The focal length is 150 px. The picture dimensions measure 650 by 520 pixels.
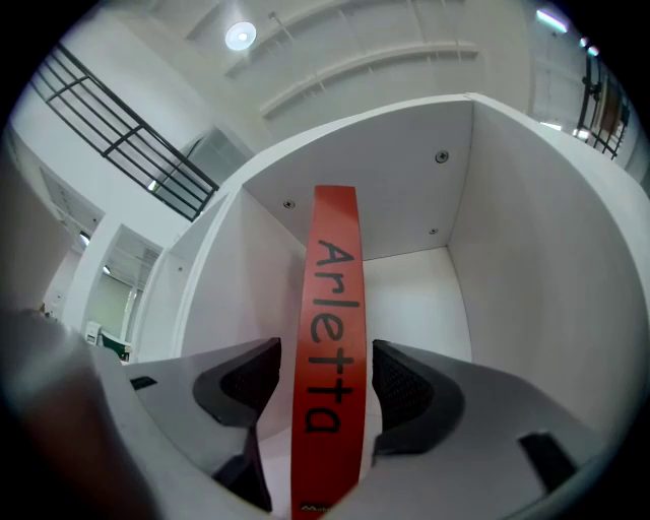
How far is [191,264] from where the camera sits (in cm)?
40.2

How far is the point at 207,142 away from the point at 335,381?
4128mm

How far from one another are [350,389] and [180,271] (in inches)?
22.07

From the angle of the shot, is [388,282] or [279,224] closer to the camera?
[279,224]

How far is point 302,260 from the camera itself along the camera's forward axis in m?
0.26

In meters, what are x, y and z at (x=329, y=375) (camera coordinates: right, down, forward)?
(0.003, 0.052, 0.064)

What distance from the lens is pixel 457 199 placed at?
0.16 m

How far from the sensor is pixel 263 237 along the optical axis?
0.18 m

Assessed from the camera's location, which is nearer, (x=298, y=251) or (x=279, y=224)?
(x=279, y=224)

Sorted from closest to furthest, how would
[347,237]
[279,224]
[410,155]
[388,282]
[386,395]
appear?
1. [386,395]
2. [347,237]
3. [410,155]
4. [279,224]
5. [388,282]

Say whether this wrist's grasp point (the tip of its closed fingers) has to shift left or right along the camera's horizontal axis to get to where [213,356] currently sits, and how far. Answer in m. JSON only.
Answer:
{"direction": "left", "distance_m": 0.043}

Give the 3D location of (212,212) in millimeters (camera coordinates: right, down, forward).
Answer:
(-194, -91, 227)

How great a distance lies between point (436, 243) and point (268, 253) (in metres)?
0.28

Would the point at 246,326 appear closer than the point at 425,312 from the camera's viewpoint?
Yes

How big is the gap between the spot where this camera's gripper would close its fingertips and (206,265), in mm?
110

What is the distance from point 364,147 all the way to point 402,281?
0.760 feet

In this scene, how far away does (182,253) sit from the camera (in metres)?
0.35

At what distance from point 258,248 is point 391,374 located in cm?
17.4

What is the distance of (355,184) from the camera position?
0.528 feet

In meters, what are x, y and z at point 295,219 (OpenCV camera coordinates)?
(-0.042, -0.065, 0.215)

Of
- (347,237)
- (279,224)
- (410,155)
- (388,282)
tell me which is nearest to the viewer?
(347,237)

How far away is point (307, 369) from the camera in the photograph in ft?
0.21

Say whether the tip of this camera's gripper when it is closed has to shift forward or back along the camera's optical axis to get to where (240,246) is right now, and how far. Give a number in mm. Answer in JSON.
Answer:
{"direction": "forward", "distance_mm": 45}

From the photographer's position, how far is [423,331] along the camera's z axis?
21.8 centimetres

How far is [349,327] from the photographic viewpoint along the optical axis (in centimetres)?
7.4

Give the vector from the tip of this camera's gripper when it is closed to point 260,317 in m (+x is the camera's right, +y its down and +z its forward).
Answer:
(-0.064, 0.006, 0.054)

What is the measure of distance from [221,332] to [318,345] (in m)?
0.10
